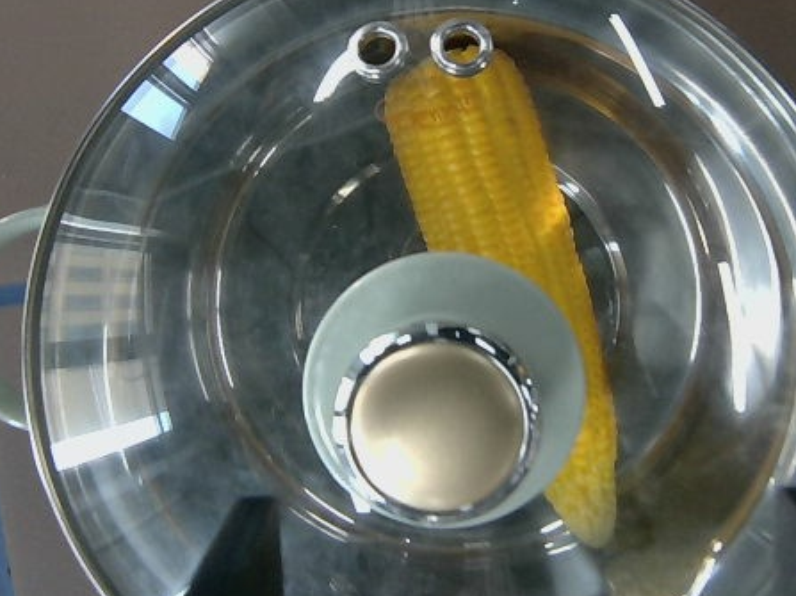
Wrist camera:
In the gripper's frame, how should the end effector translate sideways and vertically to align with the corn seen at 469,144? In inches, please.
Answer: left by 0.4 in; up by 2.7 in
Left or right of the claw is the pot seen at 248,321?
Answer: left
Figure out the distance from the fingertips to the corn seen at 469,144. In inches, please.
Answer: 5.5 in
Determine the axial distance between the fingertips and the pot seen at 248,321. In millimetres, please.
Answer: 148 mm
